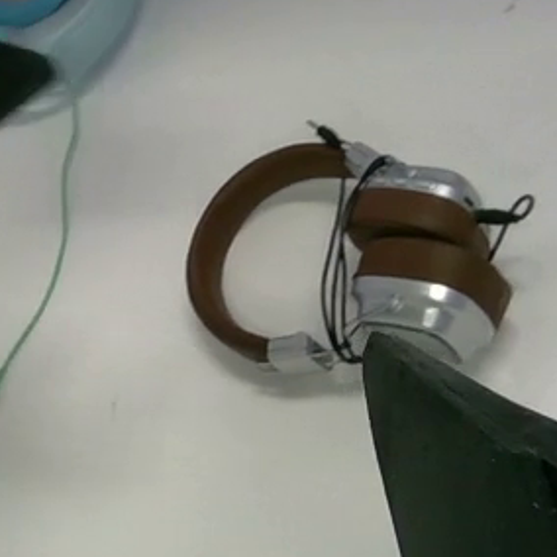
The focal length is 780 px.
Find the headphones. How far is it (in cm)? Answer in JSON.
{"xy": [428, 287], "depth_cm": 38.1}
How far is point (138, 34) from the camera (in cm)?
70.0
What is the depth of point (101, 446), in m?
0.509
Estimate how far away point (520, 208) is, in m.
0.451
